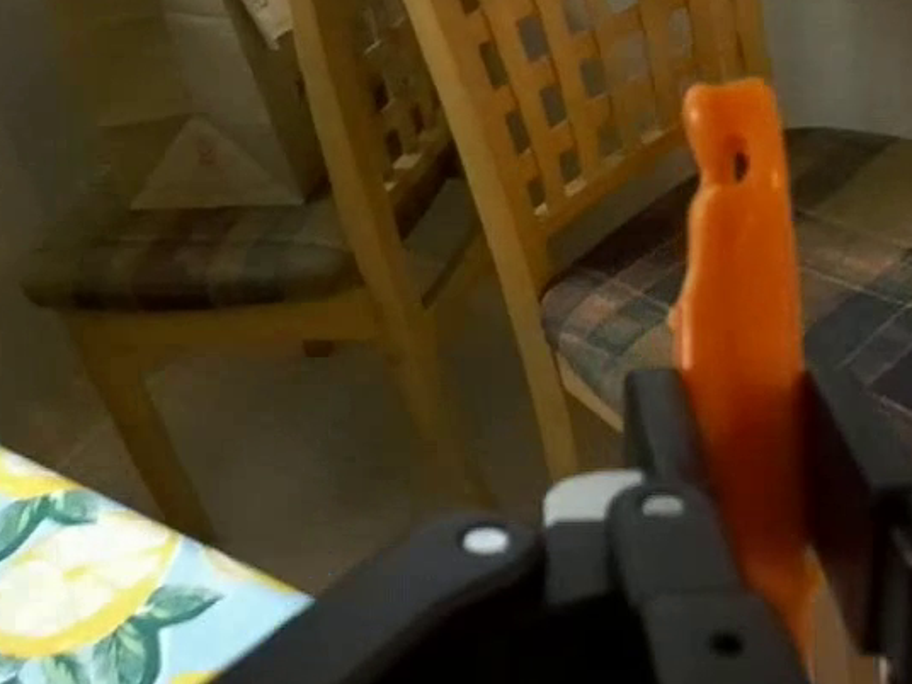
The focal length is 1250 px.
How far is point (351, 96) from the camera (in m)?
1.147
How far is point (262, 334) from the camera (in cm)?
132.0
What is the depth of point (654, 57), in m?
1.228
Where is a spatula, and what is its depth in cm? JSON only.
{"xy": [749, 254], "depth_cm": 16.0}
